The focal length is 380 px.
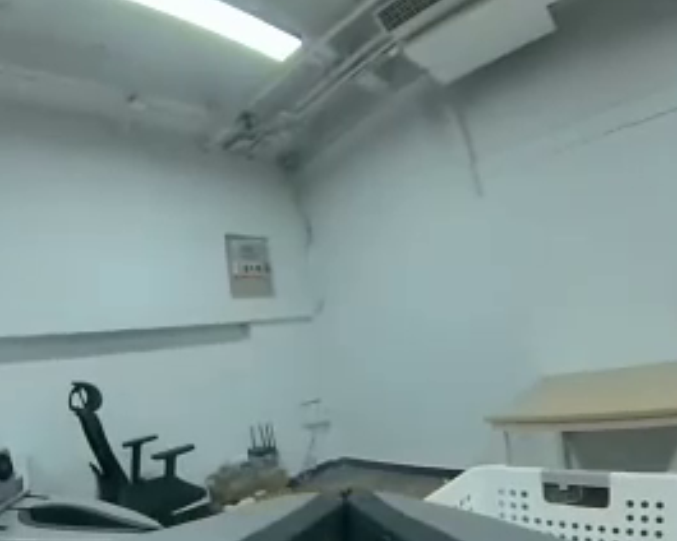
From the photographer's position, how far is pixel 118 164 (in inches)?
107.13

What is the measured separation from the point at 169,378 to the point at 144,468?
0.675 m

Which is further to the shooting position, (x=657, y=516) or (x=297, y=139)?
(x=297, y=139)

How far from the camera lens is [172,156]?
3.055 m

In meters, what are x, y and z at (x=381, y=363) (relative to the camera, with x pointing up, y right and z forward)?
(-0.782, 0.365, 3.161)

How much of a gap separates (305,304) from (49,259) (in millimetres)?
2175

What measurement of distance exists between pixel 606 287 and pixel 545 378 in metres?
0.678

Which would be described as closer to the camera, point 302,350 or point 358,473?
point 358,473

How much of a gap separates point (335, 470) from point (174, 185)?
2.848 meters

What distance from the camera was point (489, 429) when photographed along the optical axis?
2.498m

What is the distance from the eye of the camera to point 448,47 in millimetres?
2249

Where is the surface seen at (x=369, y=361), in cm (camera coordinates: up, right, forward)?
(-78.1, 26.4, 325.4)

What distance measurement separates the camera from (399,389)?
9.947 ft

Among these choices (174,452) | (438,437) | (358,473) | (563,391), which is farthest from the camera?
(358,473)

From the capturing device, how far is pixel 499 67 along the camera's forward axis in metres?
2.537

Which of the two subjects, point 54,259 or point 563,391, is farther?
point 54,259

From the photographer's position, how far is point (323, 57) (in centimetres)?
264.6

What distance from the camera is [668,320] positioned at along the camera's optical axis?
5.829ft

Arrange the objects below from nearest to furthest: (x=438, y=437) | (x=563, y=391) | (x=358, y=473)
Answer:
1. (x=563, y=391)
2. (x=438, y=437)
3. (x=358, y=473)

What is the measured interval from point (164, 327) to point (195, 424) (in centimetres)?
78.0

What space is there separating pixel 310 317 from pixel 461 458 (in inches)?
73.52

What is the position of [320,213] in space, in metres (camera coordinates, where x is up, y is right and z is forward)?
(0.557, -0.173, 3.724)

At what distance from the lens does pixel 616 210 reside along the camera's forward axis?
6.598 ft
